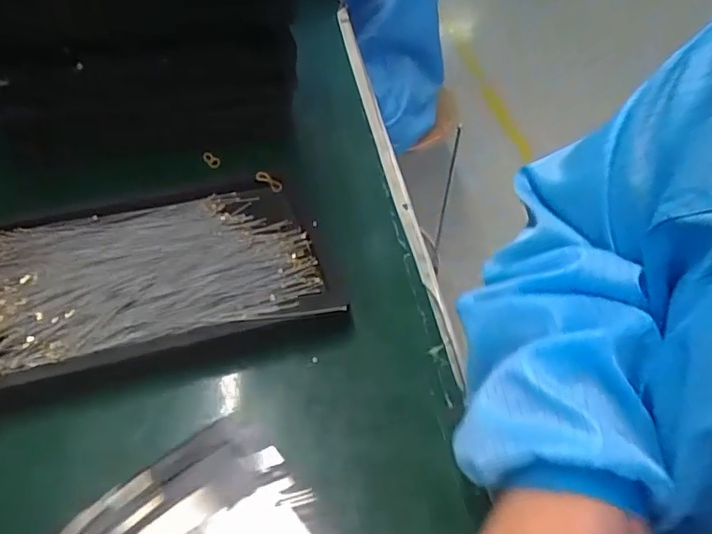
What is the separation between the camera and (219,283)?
1.217 ft

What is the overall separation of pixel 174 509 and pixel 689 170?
260mm

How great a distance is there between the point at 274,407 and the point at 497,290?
145 mm

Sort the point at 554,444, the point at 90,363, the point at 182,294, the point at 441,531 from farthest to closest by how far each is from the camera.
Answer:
the point at 182,294 → the point at 90,363 → the point at 441,531 → the point at 554,444

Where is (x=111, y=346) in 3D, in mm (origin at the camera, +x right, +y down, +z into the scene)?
(-146, 47, 331)

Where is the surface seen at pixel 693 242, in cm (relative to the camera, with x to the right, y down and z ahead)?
(12.4, -0.9, 22.3)

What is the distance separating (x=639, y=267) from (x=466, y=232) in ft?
3.497

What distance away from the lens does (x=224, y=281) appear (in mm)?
372

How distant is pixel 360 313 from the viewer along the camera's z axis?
1.274 ft

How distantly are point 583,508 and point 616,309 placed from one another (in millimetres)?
87

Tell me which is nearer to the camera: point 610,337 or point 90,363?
point 610,337

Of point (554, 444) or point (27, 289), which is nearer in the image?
point (554, 444)

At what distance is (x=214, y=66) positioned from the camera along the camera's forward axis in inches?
18.43

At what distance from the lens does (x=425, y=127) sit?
1093mm

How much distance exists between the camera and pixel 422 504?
0.298 meters

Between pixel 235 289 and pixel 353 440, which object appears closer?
pixel 353 440

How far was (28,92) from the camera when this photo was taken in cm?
44.6

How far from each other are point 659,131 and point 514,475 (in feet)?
0.514

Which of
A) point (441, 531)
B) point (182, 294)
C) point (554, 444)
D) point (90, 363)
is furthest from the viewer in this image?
point (182, 294)

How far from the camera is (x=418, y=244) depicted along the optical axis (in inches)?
17.46

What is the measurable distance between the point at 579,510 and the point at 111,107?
44.8 cm

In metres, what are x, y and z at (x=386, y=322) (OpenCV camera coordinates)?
(0.020, 0.037, 0.385)
